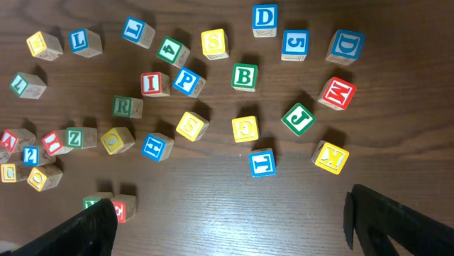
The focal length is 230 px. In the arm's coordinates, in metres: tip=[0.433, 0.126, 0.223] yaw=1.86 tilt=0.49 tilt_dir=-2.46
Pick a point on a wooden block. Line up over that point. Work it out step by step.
Wooden block: pixel (43, 43)
Going straight down, the gripper lands at: (257, 158)
Error right in the image: about -0.328 m
Error up in the image: about 0.168 m
Image right, in the arm's axes = (cos(yaw), sin(yaw)) = (cos(1.86), sin(1.86)) = (-0.285, 0.958)
Image up, in the arm's axes = (-sin(yaw), cos(yaw)) = (-0.958, -0.285)
Move = error right * image right + error up * image up = -0.328 * (-0.285, 0.958) + 0.168 * (-0.958, -0.285) = (-0.067, -0.362) m
Goal = tip + move = (0.433, 0.126) + (-0.067, -0.362) = (0.366, -0.236) m
Length of the move = sqrt((-0.067)^2 + (-0.362)^2) = 0.368 m
Lined up to begin with (within 0.02 m)? 0.368 >= 0.02, so no
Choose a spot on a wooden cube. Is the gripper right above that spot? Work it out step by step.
Wooden cube: pixel (117, 139)
Going straight down, the gripper lands at: (257, 158)
Error right in the image: about -0.200 m
Error up in the image: about 0.021 m
Image right, in the arm's axes = (cos(yaw), sin(yaw)) = (cos(1.86), sin(1.86)) = (-0.285, 0.958)
Image up, in the arm's axes = (-sin(yaw), cos(yaw)) = (-0.958, -0.285)
Move = error right * image right + error up * image up = -0.200 * (-0.285, 0.958) + 0.021 * (-0.958, -0.285) = (0.037, -0.198) m
Goal = tip + move = (0.433, 0.126) + (0.037, -0.198) = (0.470, -0.072) m
Length of the move = sqrt(0.037^2 + (-0.198)^2) = 0.201 m
Lined up (within 0.02 m)? 0.201 >= 0.02, so no
